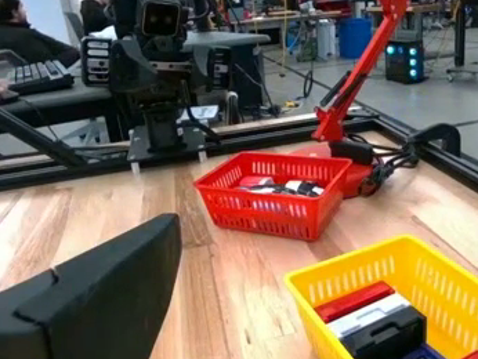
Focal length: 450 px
The range from the camera to the yellow basket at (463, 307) is 30.6 centimetres.
With respect to the gripper tips, the lateral displacement of the yellow basket is 10.4 centimetres right.
In the tool frame, the up-or-down offset from the tool line to the yellow basket is 14.8 centimetres down.
